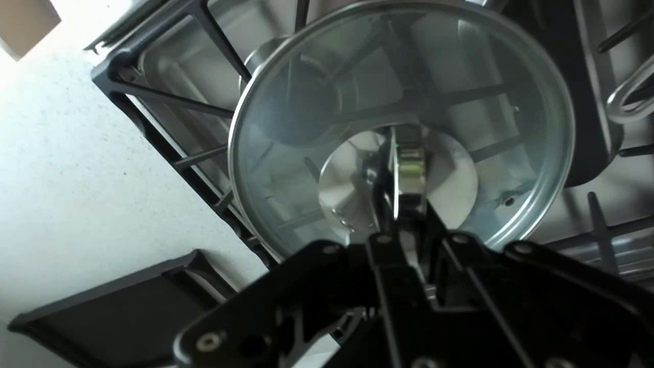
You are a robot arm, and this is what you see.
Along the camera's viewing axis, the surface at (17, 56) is 41.8 centimetres out.
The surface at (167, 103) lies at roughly 38.3 centimetres from the camera.
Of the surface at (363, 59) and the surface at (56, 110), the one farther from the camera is the surface at (56, 110).
